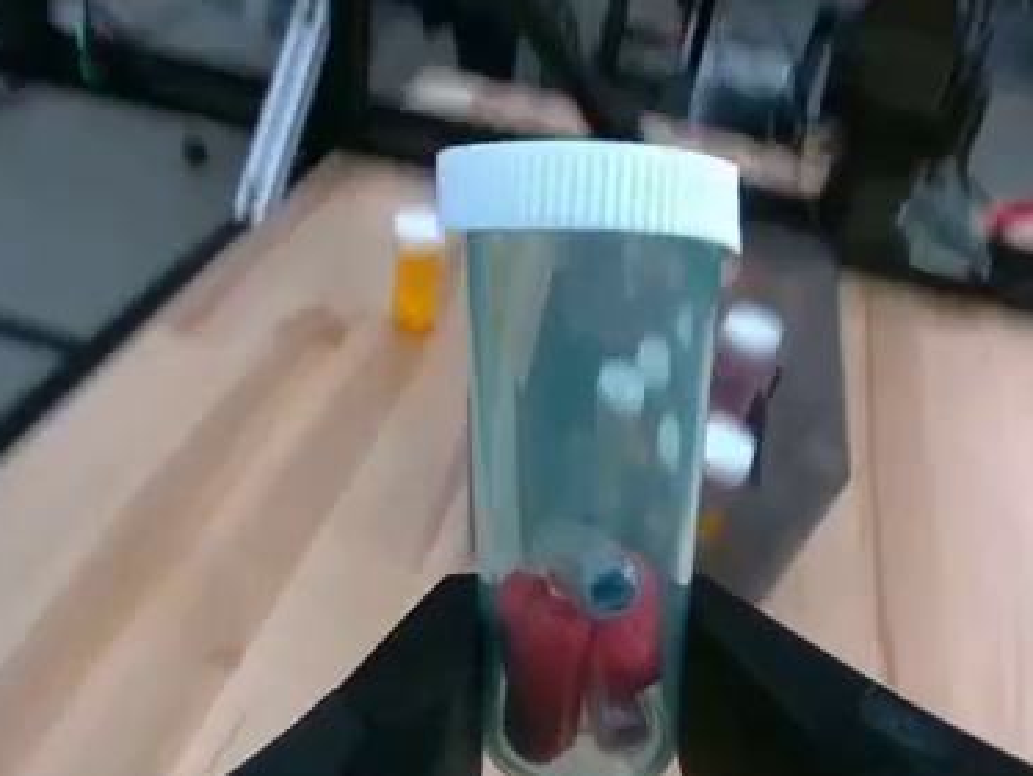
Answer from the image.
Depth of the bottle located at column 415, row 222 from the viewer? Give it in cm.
45.0 centimetres

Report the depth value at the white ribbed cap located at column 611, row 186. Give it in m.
0.077 metres

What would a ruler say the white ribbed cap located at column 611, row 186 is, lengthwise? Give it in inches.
1.1 inches

